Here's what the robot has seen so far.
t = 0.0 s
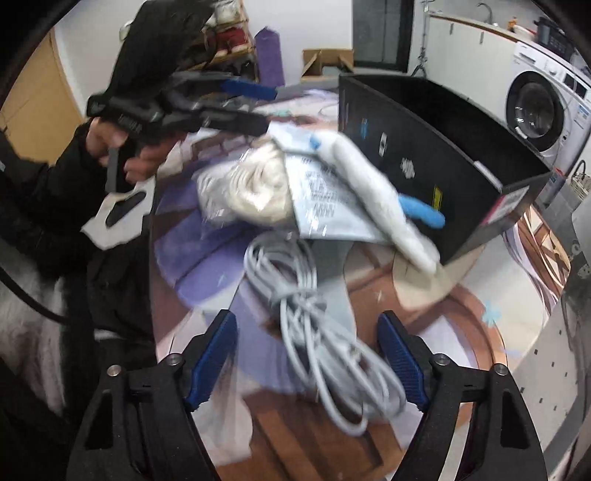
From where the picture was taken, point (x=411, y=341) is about 85mm away.
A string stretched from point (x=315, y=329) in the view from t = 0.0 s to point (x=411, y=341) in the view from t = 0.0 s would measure 50mm.
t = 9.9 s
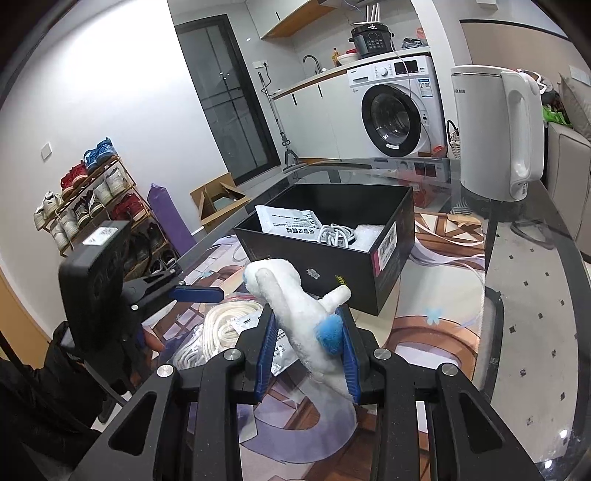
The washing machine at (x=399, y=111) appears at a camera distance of 1156mm.
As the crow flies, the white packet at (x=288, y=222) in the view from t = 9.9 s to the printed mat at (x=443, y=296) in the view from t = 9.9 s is 193mm.
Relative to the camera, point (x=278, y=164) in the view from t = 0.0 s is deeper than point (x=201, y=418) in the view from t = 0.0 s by 49mm.
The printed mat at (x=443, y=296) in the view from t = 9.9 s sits 185mm from the camera.
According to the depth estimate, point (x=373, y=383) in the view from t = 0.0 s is 96mm from the camera.
